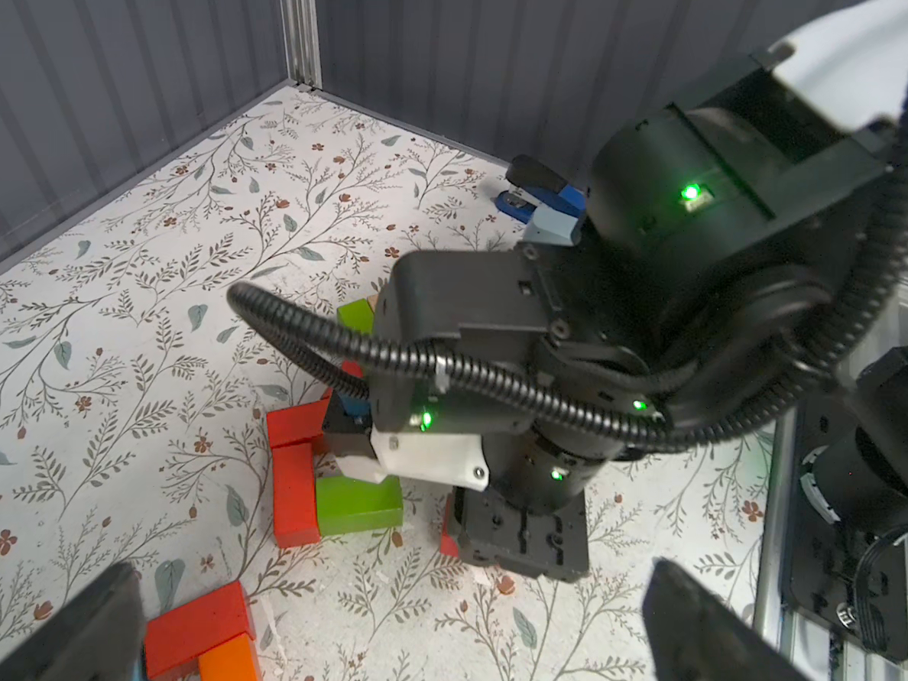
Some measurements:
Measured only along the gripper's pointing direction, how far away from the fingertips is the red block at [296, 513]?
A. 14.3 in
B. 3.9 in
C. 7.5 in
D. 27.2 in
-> C
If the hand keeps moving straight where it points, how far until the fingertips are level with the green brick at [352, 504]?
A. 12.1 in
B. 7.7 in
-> B
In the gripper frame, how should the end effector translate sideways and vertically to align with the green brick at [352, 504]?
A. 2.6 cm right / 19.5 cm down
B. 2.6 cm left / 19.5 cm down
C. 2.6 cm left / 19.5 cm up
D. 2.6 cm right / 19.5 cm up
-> B
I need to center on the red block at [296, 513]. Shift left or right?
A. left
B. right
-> A
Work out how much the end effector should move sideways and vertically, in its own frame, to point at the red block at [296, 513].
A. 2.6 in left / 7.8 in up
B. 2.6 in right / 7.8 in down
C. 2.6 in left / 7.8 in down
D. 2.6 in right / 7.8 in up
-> C
